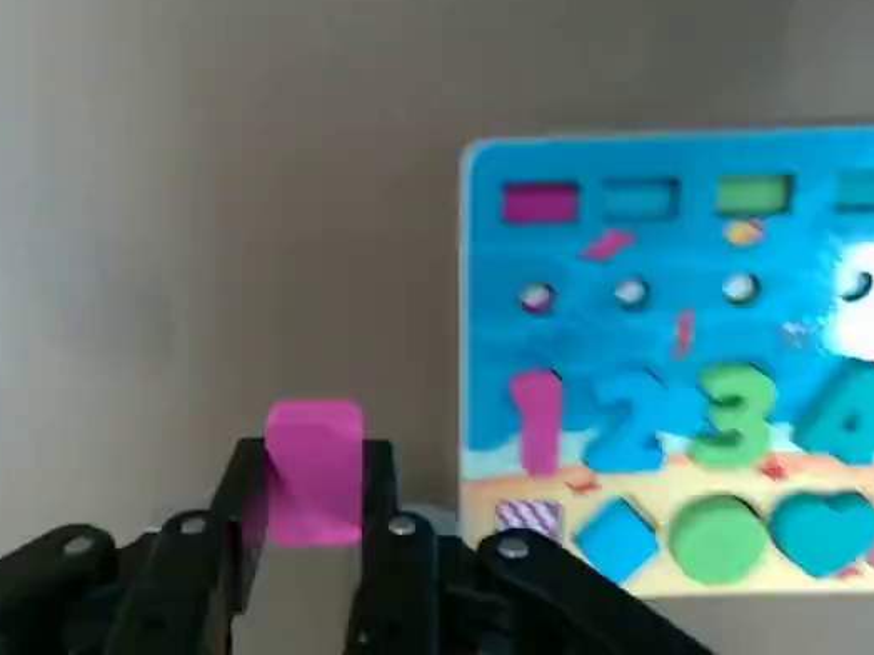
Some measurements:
Measured from the camera, the closer of the board and the pink block @ (312, 439) is the pink block.
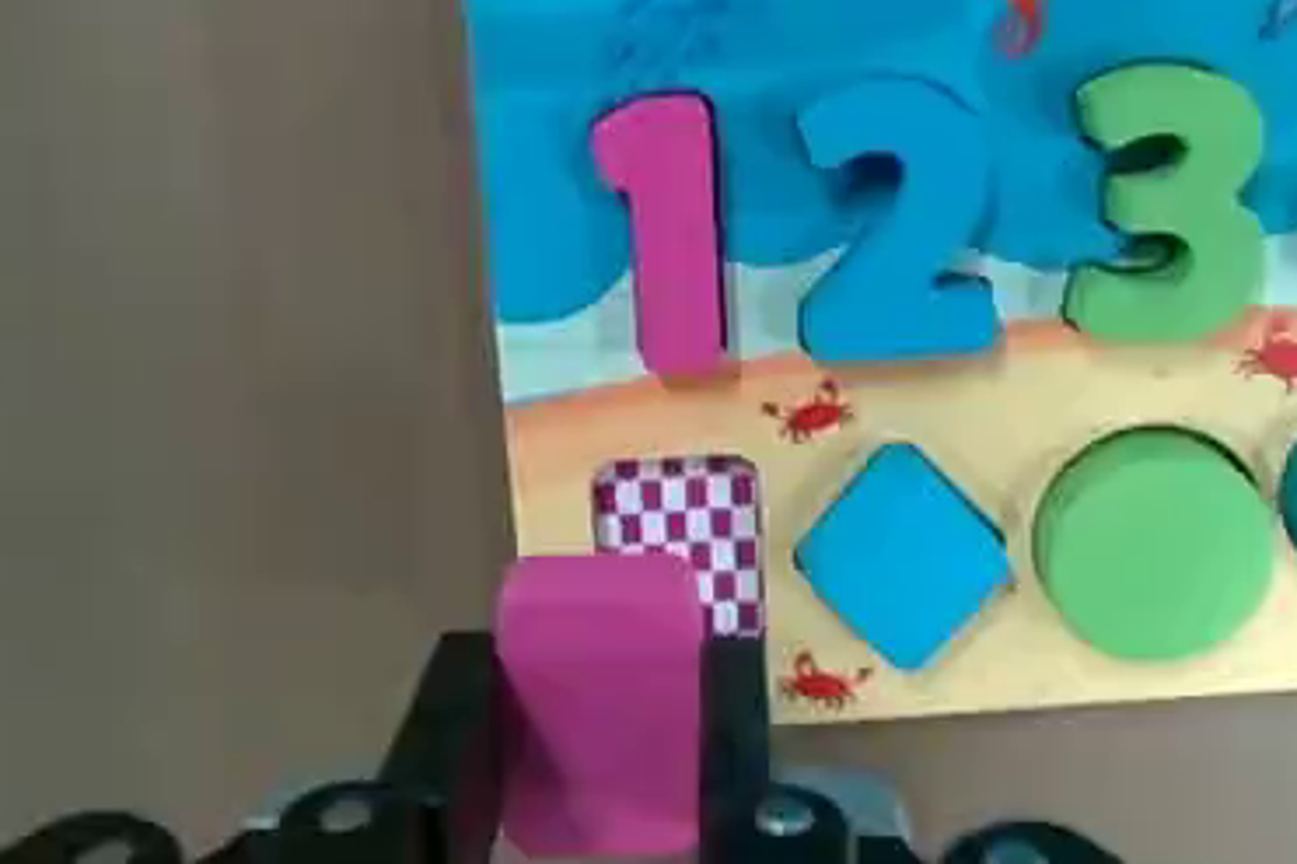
Measured from the camera, the closer of the green circle and the pink block @ (596, 634) is the pink block.
